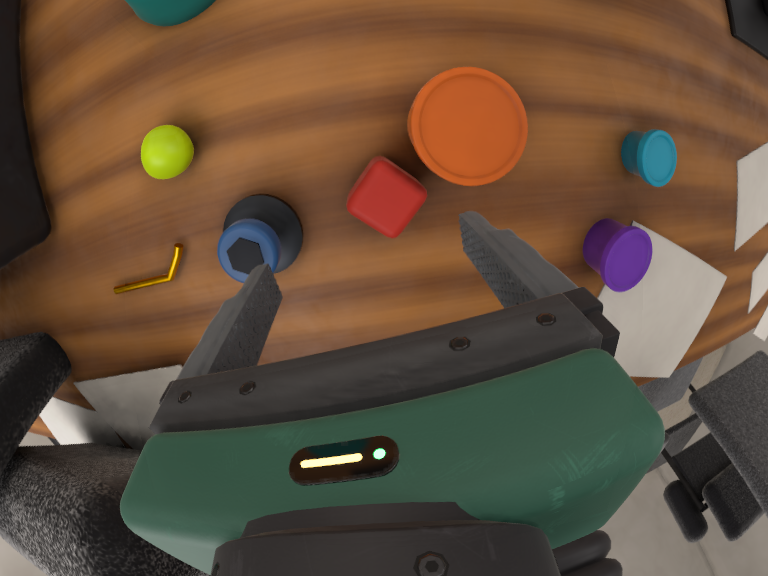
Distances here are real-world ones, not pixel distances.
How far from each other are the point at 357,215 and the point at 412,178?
4.9 centimetres

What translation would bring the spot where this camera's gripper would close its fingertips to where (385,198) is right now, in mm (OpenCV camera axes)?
(11, -46, 45)

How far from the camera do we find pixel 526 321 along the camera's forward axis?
0.07 meters

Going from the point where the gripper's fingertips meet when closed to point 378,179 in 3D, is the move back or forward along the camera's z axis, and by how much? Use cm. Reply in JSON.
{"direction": "forward", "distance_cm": 3.9}

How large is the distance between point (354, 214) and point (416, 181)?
0.05 metres

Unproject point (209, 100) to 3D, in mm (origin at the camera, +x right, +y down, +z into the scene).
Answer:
(-149, -160, 223)

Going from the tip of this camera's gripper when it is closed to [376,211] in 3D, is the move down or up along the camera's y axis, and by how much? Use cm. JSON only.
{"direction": "up", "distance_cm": 3.8}

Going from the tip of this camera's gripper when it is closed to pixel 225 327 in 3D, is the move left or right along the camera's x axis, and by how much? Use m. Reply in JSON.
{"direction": "left", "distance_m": 0.056}

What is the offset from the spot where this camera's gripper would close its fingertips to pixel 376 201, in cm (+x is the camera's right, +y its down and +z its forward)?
(0.5, -4.4, 4.6)

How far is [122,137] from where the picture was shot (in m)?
0.22

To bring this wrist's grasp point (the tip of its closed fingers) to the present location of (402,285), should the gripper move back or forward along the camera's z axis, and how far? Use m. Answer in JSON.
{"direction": "forward", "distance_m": 0.134}

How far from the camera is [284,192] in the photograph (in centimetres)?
26.9

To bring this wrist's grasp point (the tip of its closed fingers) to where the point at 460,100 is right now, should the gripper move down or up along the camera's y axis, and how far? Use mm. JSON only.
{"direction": "up", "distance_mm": 106}

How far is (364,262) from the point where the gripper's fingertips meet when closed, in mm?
121

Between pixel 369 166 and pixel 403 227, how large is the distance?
0.05 m

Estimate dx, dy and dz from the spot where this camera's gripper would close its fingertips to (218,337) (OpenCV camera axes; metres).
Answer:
(-0.056, 0.037, -0.066)

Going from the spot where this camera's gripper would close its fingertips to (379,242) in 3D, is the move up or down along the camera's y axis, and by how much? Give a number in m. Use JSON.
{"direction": "up", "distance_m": 0.023}

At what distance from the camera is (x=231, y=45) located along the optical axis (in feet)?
0.66

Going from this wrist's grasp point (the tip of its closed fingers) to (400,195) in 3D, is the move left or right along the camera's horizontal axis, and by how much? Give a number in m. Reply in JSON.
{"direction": "right", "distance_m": 0.022}

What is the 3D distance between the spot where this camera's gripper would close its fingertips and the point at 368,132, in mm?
128
